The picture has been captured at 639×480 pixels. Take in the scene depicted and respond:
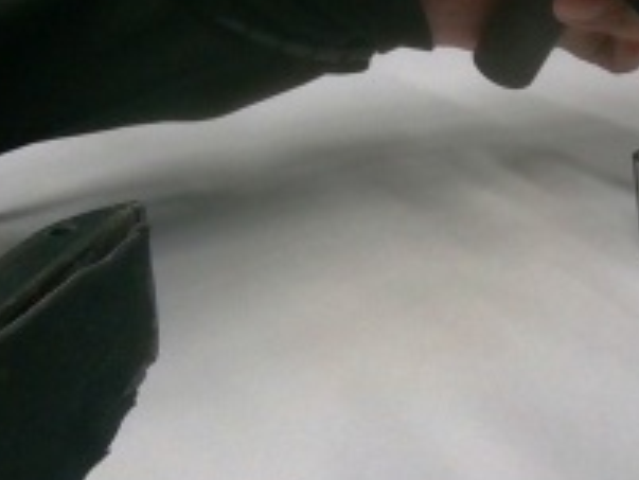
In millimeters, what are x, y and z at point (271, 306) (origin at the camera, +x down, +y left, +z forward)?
(26, 17, 279)

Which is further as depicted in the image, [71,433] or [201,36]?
[201,36]

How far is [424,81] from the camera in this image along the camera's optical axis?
1.291ft

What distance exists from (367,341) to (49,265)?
18.3 centimetres

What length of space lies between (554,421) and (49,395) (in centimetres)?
16.3

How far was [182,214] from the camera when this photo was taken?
0.356 m

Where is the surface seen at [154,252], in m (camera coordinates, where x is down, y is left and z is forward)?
(0.005, 0.075, 0.336)

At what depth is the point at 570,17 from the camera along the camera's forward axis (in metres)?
0.202

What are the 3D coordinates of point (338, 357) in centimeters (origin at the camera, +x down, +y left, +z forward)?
(4.1, -0.8, 24.6)

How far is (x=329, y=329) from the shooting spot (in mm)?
258

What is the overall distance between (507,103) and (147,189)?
0.198 metres

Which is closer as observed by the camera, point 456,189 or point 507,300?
point 507,300

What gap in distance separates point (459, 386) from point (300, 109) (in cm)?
23.7

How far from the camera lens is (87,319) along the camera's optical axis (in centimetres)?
7.5

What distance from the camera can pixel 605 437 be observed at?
0.188 m

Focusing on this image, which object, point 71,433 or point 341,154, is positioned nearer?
point 71,433

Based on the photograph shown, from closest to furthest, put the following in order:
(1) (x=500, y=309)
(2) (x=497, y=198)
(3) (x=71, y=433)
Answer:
(3) (x=71, y=433) < (1) (x=500, y=309) < (2) (x=497, y=198)

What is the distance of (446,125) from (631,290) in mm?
150

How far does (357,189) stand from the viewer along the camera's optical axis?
32.6cm

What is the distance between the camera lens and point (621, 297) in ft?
0.734

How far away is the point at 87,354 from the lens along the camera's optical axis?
0.248ft

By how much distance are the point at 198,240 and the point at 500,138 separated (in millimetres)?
151

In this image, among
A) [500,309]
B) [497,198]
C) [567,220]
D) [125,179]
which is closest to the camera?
[500,309]
